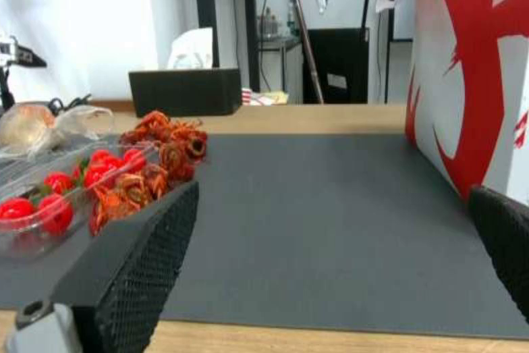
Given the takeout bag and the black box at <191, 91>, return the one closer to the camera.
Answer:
takeout bag
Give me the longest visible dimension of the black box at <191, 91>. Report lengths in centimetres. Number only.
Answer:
24.3
